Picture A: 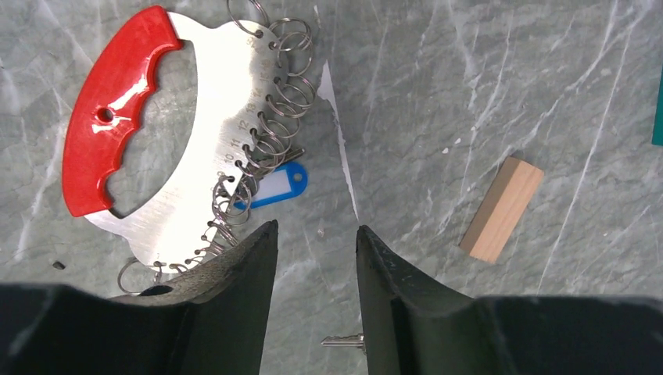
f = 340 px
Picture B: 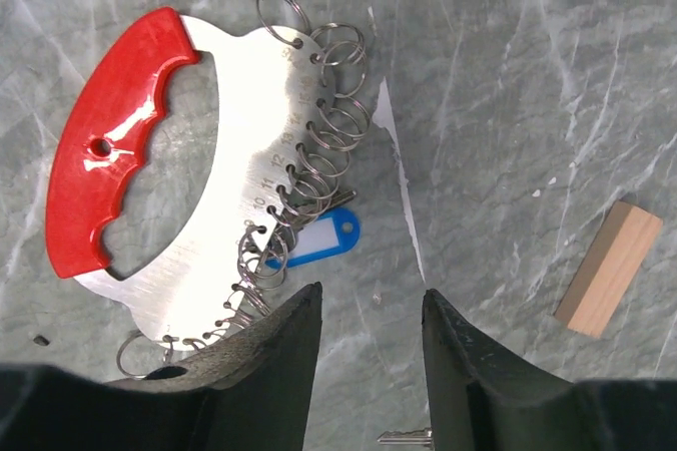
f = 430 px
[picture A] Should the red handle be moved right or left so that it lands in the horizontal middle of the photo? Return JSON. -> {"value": "right"}
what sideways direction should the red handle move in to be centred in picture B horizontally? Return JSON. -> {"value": "right"}
